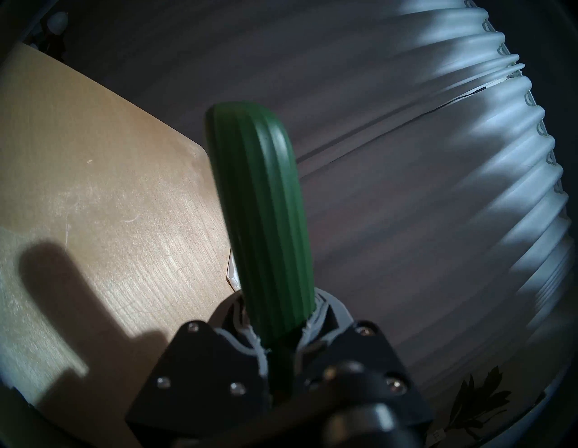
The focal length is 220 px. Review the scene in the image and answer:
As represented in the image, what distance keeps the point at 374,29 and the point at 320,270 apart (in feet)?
4.132

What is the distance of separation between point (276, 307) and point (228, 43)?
1.259m

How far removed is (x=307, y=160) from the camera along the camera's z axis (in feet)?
3.323

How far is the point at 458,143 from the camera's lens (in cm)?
103.3

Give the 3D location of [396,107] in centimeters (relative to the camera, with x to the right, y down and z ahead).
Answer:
(53.6, -55.9, 99.2)

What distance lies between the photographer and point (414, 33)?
954 mm

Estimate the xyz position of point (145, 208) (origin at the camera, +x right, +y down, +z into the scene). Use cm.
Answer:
(-11.7, -1.2, 17.4)

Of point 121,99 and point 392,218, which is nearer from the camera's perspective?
point 121,99

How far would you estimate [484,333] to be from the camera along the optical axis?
1.101 metres

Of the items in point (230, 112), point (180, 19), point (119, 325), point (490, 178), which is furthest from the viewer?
point (490, 178)

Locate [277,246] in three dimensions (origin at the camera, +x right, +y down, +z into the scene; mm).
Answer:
(-3, 8, 76)

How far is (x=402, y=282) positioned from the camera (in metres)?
1.090

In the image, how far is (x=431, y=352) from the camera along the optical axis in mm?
1110

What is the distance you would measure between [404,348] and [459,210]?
2.629ft

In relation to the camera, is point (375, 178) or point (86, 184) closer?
point (86, 184)

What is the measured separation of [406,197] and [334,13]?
39.32 inches

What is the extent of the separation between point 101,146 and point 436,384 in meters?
1.808

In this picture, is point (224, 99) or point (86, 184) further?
point (224, 99)

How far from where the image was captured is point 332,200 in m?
1.041

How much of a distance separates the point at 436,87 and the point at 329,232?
0.948m

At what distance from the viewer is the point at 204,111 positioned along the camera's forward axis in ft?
3.170

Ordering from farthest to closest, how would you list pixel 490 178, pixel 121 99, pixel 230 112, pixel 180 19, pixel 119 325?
pixel 490 178
pixel 180 19
pixel 121 99
pixel 119 325
pixel 230 112

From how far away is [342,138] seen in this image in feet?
3.295
